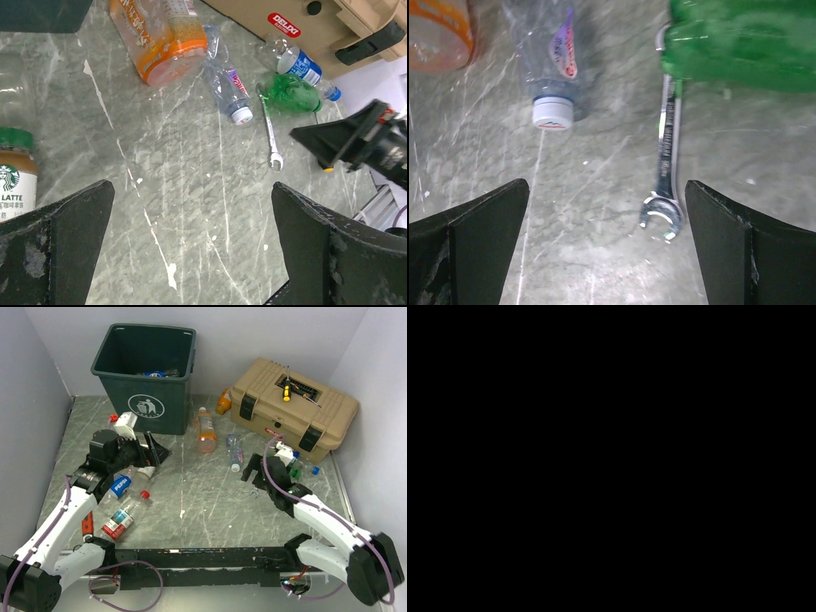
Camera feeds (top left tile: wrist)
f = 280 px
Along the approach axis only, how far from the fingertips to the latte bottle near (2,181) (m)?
0.052 meters

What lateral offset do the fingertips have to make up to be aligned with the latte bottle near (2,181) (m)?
left 0.174 meters

